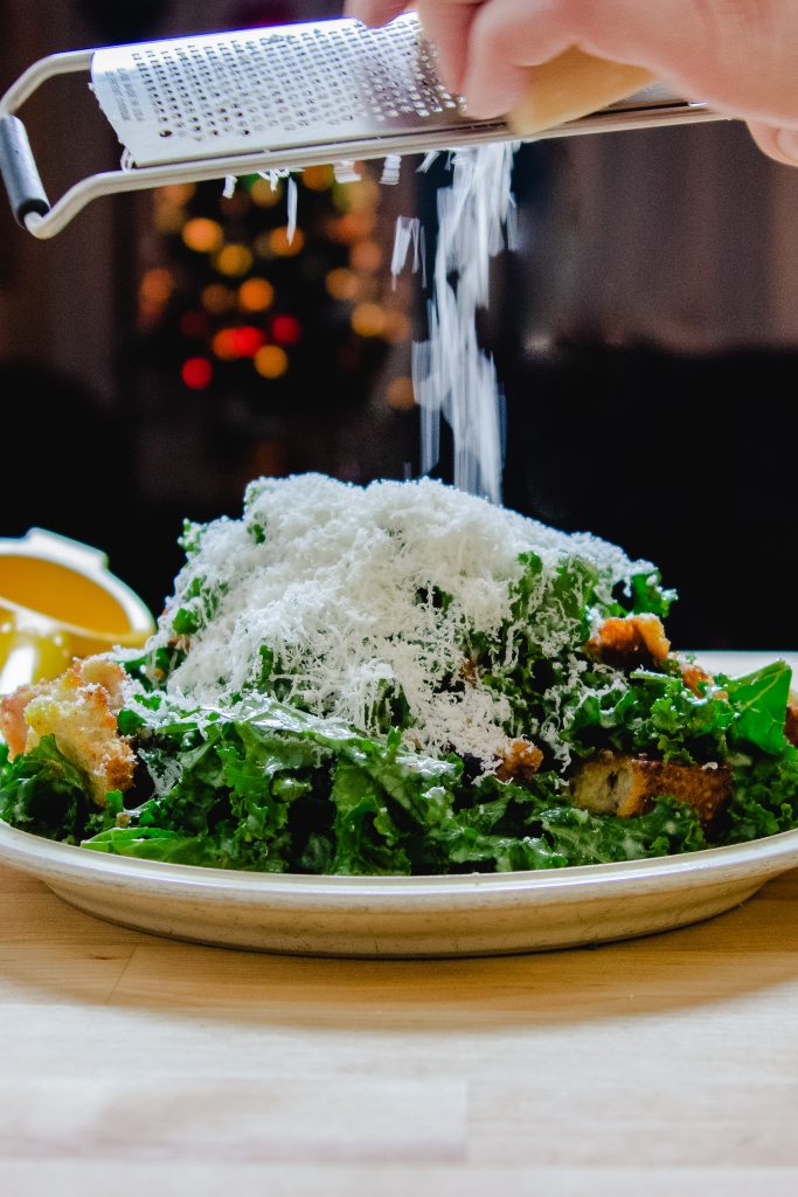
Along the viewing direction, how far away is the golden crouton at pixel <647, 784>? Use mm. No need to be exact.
About 536 millimetres.

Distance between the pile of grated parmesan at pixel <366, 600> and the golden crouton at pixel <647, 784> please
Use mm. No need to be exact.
About 101 millimetres.

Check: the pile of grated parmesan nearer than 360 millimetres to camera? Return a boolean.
False

